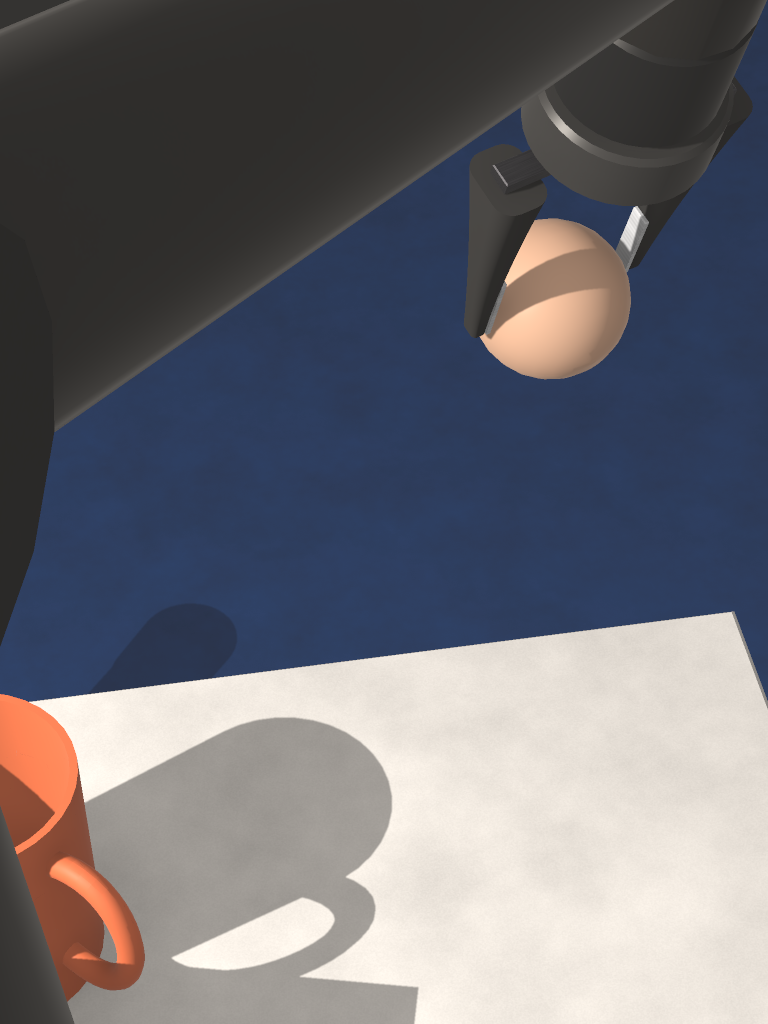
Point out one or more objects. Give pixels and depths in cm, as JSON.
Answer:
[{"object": "mug", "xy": [61, 852], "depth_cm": 80.0}]

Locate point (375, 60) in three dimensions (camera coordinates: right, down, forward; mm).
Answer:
(-2, -85, 425)

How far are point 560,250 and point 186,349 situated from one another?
1400 millimetres

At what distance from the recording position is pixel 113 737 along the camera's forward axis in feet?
3.109

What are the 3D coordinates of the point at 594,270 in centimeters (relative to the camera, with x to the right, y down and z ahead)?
(8.5, -9.8, 91.1)

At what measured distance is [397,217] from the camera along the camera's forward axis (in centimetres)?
243.4

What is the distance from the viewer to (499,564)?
6.777 ft

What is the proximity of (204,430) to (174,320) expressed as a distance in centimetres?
182.9

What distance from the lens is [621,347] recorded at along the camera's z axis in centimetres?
228.0

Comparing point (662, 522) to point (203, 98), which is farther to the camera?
point (662, 522)

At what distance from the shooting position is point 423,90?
443mm

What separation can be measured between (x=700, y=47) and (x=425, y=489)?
1.405 m

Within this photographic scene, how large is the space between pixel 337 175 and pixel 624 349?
188.4cm

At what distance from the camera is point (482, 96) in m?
0.474

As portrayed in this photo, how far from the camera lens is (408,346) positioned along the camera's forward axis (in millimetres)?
2283

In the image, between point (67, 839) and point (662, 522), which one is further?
point (662, 522)

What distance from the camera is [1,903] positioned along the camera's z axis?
15.23 inches

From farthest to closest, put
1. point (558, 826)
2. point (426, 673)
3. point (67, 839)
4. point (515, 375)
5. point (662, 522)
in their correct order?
point (515, 375) → point (662, 522) → point (426, 673) → point (558, 826) → point (67, 839)
